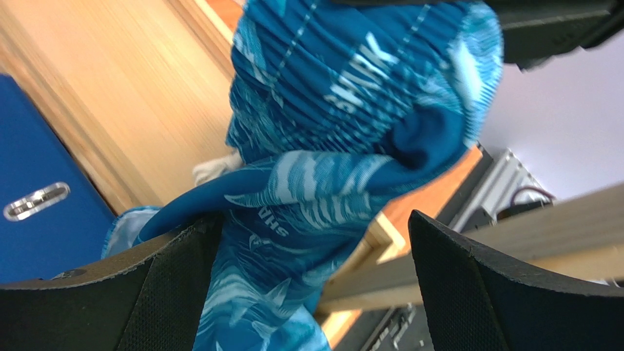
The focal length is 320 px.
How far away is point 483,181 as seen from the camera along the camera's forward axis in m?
0.624

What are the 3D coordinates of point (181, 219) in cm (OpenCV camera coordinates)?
(-5.2, 1.6, 12.1)

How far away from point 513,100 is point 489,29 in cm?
67.8

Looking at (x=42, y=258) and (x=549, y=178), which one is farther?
(x=549, y=178)

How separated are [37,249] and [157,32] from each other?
0.322 meters

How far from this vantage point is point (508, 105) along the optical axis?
2.133 feet

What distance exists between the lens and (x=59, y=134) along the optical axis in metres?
0.286

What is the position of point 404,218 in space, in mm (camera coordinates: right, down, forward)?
(136, 62, 490)

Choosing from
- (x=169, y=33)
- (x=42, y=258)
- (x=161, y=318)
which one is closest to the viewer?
(x=161, y=318)

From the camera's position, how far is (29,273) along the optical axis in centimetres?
22.2

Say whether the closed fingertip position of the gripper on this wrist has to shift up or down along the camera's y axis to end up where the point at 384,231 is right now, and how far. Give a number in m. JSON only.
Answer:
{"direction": "down", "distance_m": 0.049}

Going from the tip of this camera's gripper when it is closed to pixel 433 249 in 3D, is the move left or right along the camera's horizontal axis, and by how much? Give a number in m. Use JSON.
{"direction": "right", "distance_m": 0.045}

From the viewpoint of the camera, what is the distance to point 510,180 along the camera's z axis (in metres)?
0.658

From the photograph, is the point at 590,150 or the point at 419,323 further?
the point at 590,150

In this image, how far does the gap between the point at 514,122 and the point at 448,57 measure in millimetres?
704

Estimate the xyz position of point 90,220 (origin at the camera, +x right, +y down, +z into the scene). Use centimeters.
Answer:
(-17.9, 3.3, 24.8)

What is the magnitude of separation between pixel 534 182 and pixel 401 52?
0.773 meters

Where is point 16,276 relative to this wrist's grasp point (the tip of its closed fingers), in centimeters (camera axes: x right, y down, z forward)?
(-20.8, 4.9, 6.9)

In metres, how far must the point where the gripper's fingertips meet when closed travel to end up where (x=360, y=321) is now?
0.303

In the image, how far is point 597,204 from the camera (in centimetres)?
14.4

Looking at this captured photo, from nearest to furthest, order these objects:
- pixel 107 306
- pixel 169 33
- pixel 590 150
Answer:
pixel 107 306, pixel 169 33, pixel 590 150

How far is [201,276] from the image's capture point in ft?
0.411

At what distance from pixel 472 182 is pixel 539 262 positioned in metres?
0.504

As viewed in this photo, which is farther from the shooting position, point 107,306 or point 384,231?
point 384,231

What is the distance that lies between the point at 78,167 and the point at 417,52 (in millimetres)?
320

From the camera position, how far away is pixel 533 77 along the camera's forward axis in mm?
595

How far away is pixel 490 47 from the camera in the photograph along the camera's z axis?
3.09 inches
